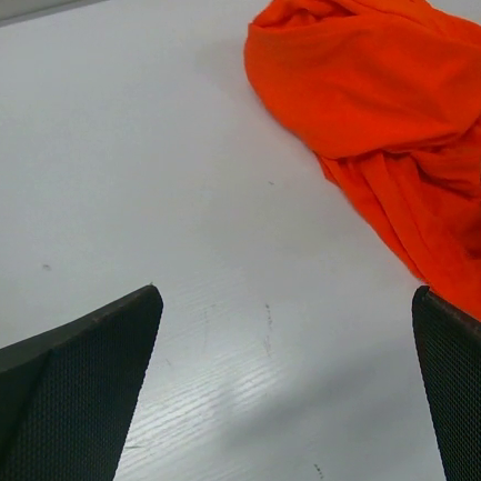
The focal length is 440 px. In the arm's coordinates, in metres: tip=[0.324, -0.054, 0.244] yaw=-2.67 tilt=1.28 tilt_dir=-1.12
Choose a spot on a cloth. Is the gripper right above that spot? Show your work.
Cloth: at (381, 80)
Spot straight below the gripper: (273, 372)
Gap right in the image ~ 0.082 m
Gap up in the image ~ 0.234 m
Image right, in the arm's axes = (cos(yaw), sin(yaw)) = (cos(-2.67), sin(-2.67)) = (-0.891, -0.454)
Image up, in the arm's axes = (-sin(yaw), cos(yaw)) = (0.454, -0.891)
Move = gap right * image right + gap up * image up = 0.082 * (-0.891, -0.454) + 0.234 * (0.454, -0.891) = (0.033, -0.246) m
Target = tip + move = (0.324, -0.054) + (0.033, -0.246) = (0.357, -0.300) m
Length of the move = sqrt(0.033**2 + (-0.246)**2) = 0.248 m
Lined up (within 0.02 m)? 0.248 >= 0.02, so no
